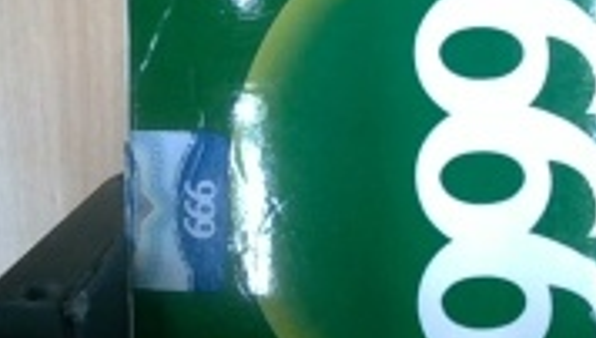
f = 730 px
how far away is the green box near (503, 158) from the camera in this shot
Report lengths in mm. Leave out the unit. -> 72
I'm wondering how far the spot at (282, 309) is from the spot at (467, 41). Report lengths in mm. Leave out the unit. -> 33
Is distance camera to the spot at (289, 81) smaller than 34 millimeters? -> no
